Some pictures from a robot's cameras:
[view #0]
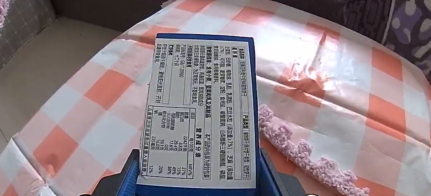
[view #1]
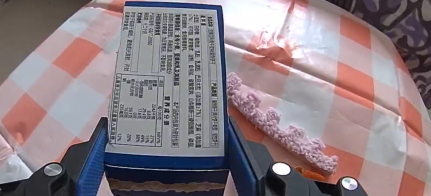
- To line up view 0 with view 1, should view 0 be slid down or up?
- Up
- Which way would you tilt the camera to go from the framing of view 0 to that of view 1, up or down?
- Down
